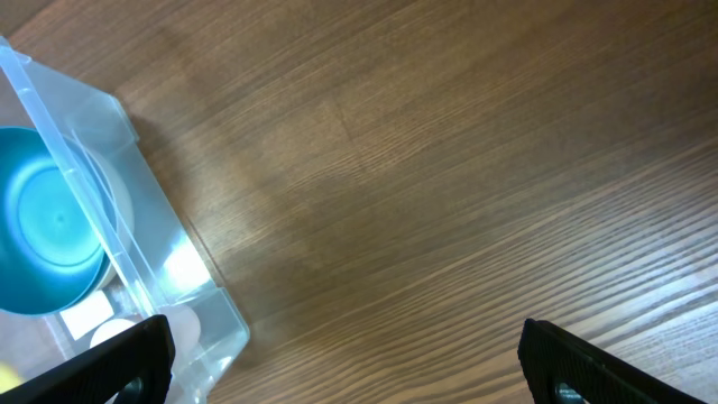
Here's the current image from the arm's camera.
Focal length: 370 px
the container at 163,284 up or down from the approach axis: down
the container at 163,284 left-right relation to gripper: left
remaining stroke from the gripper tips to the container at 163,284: 206mm
